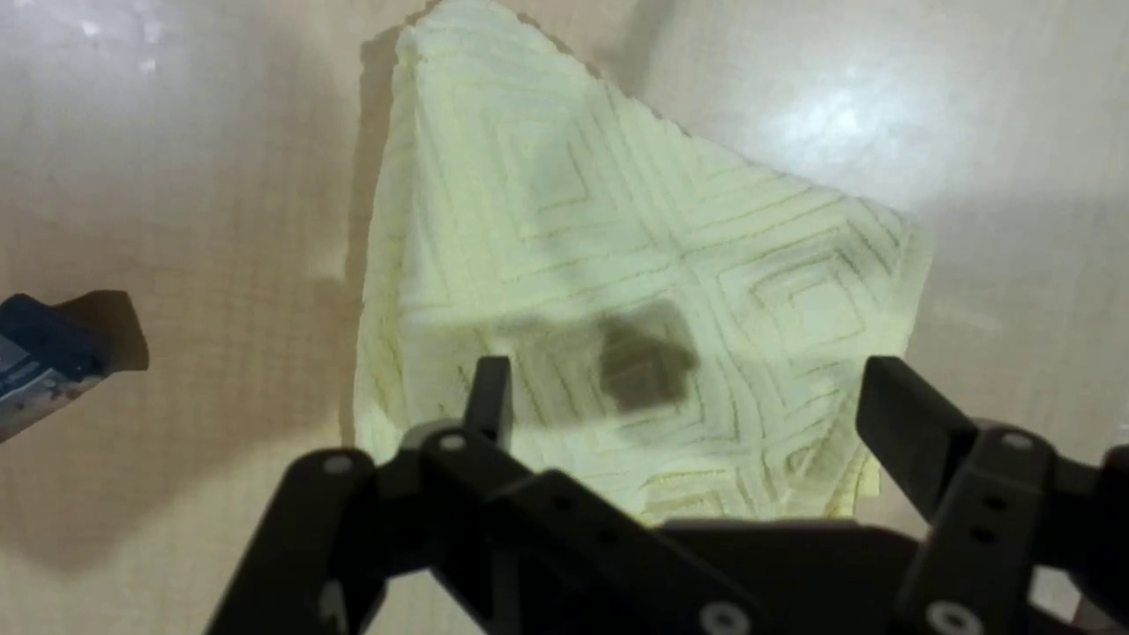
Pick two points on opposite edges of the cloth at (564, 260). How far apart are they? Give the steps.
Actual size ≈ 21.8 cm
Opposite edges: (373, 216), (906, 340)
Size in pixels = √((906 - 373)² + (340 - 216)²) = 547 px
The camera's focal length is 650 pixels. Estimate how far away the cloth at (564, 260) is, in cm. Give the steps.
Depth = focal length × actual size / size in pixels = 650 × 21.8 / 547 = 25.9 cm
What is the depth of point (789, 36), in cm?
25.9
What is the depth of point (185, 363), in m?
0.279
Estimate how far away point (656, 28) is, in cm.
25.5
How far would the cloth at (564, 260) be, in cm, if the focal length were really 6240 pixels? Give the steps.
Depth = focal length × actual size / size in pixels = 6240 × 21.8 / 547 = 248.7 cm
